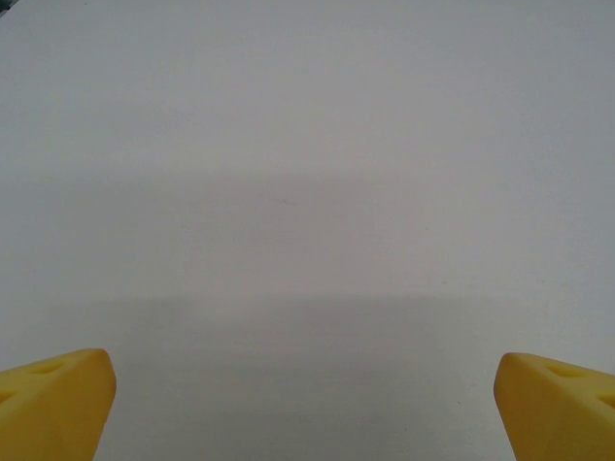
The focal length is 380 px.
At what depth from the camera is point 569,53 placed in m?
0.323

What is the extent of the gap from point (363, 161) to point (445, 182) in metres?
0.049

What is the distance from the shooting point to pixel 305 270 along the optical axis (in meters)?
0.179

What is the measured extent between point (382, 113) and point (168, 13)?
22.8cm

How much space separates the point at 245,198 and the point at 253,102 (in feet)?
0.293

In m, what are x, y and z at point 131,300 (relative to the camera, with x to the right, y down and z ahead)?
(-0.077, 0.031, 0.166)

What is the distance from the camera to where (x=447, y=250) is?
0.189 m

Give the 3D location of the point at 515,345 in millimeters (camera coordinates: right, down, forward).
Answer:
(88, 48, 160)

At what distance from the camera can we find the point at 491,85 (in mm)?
286

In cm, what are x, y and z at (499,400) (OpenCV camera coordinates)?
(4.8, 4.2, 9.4)

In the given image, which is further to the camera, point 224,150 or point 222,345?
point 224,150

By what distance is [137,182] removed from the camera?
0.210 m

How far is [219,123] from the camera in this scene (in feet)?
0.805

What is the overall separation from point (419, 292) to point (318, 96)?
16.1 centimetres

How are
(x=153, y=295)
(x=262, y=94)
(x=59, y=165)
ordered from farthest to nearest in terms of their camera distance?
(x=262, y=94)
(x=59, y=165)
(x=153, y=295)

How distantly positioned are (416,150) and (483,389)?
0.142 metres

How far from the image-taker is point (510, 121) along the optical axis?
259 mm

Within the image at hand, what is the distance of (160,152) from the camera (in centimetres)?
22.6

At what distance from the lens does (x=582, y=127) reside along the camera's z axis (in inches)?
10.17

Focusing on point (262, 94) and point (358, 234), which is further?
point (262, 94)

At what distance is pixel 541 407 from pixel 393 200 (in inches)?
5.58

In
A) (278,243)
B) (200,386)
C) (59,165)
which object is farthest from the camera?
(59,165)
